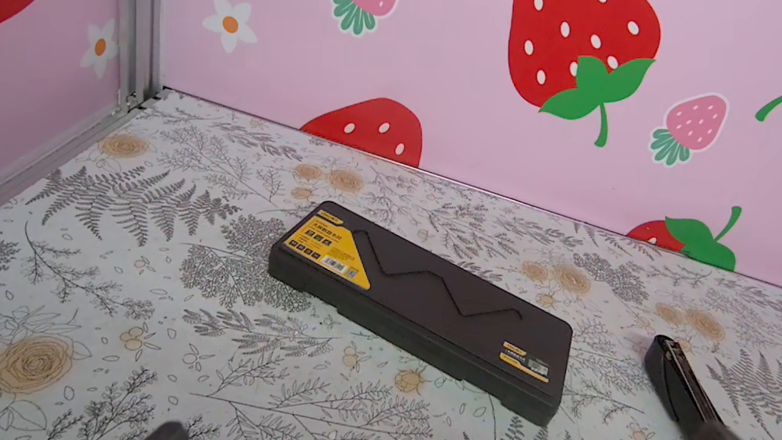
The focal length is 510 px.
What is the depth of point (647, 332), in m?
0.497
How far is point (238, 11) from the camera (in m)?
0.601
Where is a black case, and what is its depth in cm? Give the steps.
Pixel: (432, 308)
Opposite edges: (292, 228), (563, 380)
Span in pixels = √((563 − 292)² + (380 − 228)²) = 311 px
Physical span ≈ 24.3 cm
Depth = focal length × physical span ÷ span in pixels = 510 × 24.3 ÷ 311 = 39.8 cm
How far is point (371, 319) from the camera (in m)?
0.394
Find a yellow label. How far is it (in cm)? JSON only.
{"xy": [320, 241], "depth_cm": 42.9}
